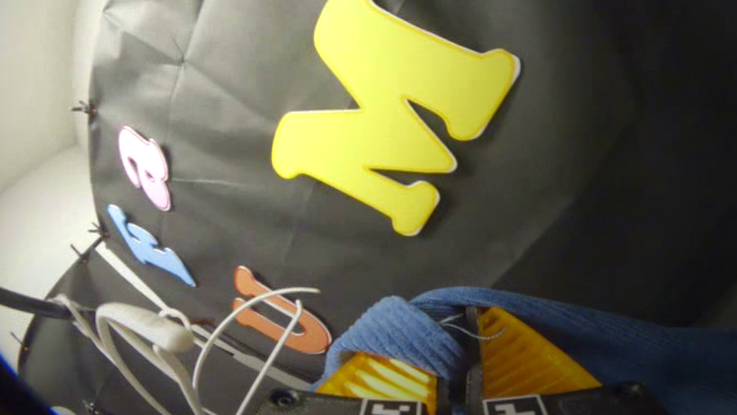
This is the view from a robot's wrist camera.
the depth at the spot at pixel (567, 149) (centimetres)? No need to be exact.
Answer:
44 cm
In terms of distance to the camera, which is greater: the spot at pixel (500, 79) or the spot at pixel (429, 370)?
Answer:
the spot at pixel (500, 79)
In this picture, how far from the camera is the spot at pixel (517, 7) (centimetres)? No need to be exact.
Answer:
36 cm
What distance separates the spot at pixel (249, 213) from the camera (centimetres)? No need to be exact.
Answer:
68 cm
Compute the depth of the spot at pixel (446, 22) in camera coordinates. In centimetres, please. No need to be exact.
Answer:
40 cm
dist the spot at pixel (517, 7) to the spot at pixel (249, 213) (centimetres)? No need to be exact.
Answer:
61 cm
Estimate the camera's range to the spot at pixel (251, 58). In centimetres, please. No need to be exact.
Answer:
52 cm
